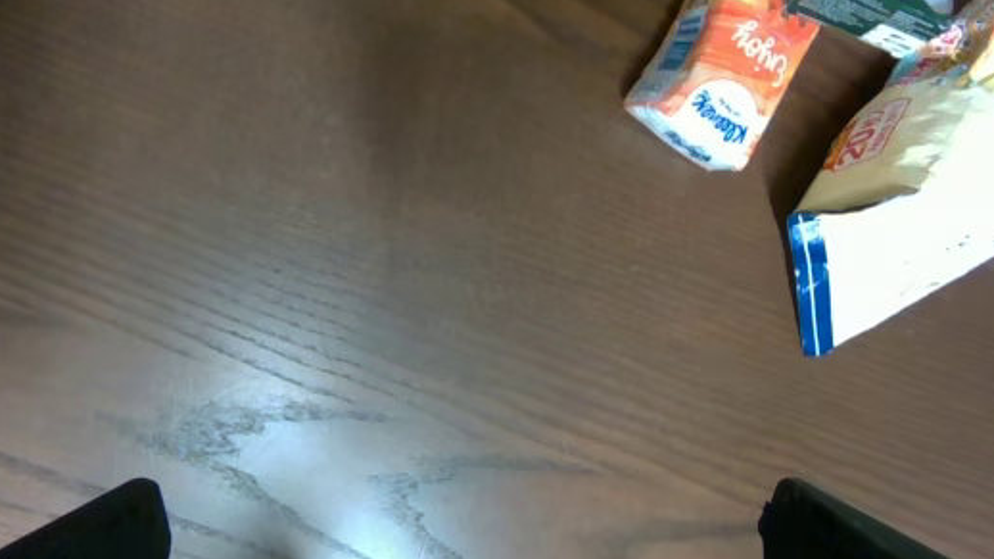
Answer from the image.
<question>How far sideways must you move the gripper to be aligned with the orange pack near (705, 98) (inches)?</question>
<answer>3.9 inches right, more or less.</answer>
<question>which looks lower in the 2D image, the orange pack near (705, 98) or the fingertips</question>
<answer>The fingertips are lower in the 2D image.</answer>
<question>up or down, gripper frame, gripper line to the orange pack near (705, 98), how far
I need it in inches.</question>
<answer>Should be 1.3 inches up.</answer>
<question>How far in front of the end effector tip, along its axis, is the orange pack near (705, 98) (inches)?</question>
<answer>Still 7.3 inches.</answer>
